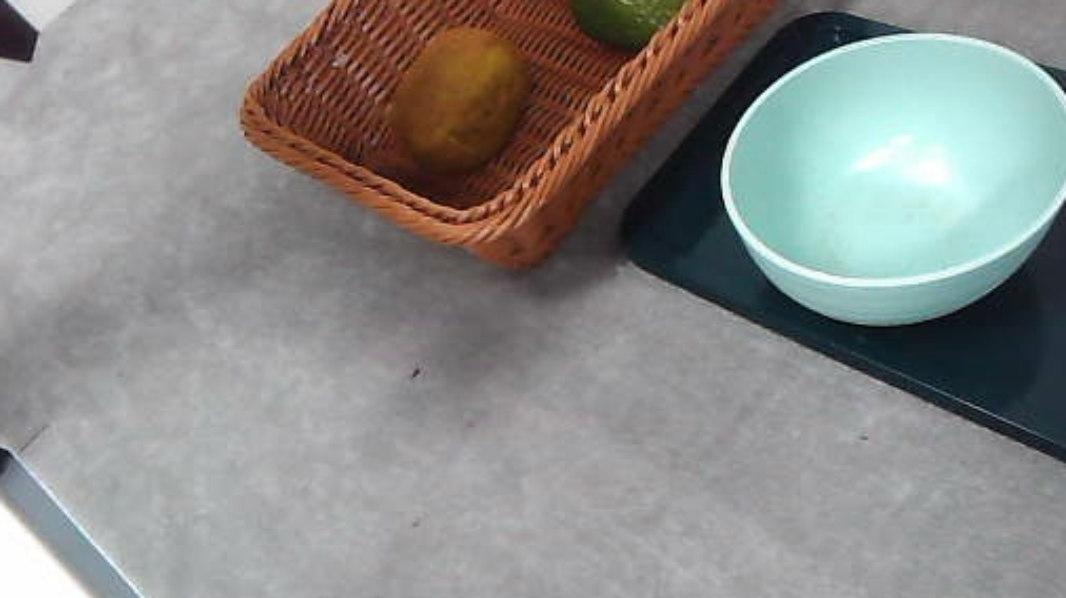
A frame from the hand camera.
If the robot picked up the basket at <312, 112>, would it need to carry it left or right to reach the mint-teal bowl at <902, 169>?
Right.
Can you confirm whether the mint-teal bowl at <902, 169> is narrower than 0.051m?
Nope.
